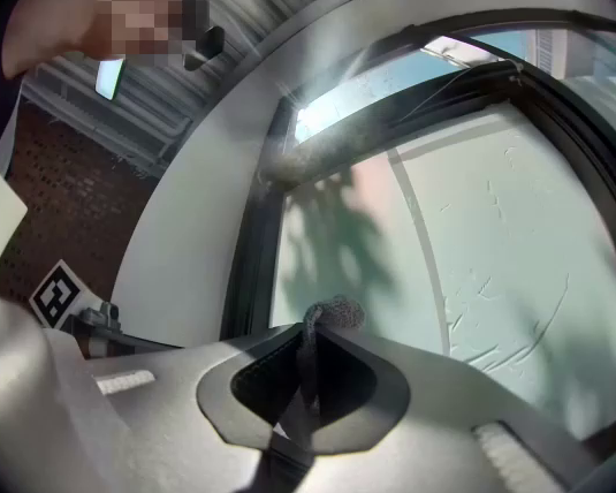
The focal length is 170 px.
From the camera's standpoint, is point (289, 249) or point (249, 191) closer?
point (289, 249)

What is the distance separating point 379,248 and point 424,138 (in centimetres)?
33.7

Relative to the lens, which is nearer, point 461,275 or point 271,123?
point 461,275

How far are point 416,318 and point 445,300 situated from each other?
0.06 m

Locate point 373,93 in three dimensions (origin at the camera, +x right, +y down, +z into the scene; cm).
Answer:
(29.7, -69.7, 60.7)

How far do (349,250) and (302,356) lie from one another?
1.040 feet

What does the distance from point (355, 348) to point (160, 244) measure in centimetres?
47.2

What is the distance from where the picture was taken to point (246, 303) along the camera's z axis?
1.353ft

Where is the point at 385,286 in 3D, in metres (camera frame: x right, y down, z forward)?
(0.148, 0.077, 0.313)

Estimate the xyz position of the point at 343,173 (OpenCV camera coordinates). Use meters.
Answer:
(0.110, -0.226, 0.504)

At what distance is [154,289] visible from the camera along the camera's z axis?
0.32m

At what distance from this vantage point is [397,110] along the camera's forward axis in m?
0.33

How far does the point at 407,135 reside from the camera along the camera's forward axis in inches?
15.31

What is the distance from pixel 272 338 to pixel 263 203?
1.694ft

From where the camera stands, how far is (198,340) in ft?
1.20

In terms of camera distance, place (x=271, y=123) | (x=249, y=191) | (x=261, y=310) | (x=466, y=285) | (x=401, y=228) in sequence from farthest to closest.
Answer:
(x=271, y=123) → (x=249, y=191) → (x=261, y=310) → (x=401, y=228) → (x=466, y=285)

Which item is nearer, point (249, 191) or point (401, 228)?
point (401, 228)

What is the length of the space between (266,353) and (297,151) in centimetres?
55.1

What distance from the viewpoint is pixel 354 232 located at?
0.41 metres

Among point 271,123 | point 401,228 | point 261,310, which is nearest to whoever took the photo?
point 401,228

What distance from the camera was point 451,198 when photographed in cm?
28.6

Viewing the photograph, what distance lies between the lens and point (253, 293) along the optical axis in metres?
0.43

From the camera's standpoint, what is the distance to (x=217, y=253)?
471 mm
